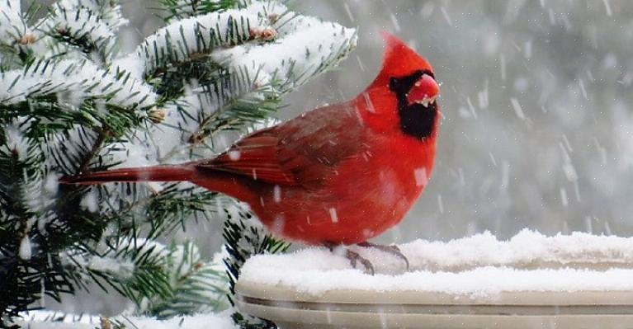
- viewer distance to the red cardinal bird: 0.765m
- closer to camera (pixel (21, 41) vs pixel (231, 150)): pixel (21, 41)
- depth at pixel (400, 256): 0.695m
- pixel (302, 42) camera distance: 0.706m
